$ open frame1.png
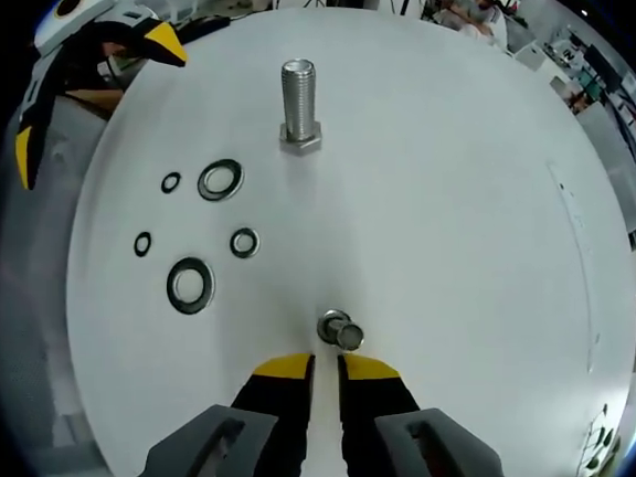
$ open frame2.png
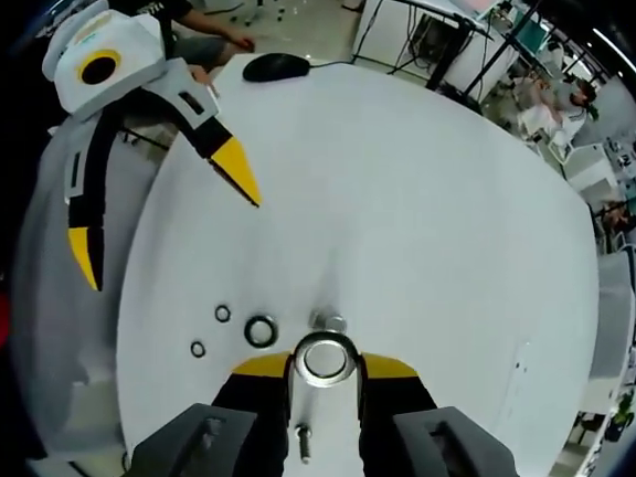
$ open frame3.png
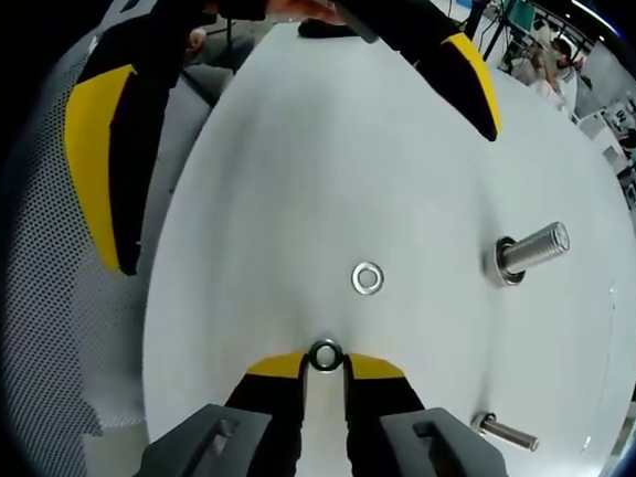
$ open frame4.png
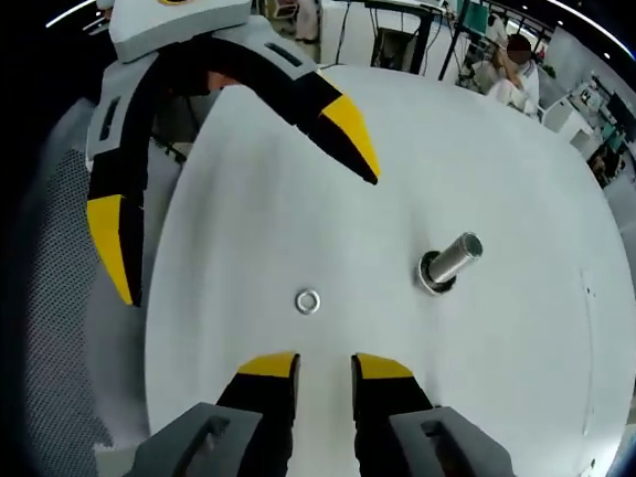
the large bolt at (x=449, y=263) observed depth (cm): 14.0
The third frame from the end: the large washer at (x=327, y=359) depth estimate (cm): 21.8
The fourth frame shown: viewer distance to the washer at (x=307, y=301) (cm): 17.1
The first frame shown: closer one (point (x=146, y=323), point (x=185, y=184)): point (x=146, y=323)
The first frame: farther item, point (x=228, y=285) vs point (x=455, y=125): point (x=455, y=125)
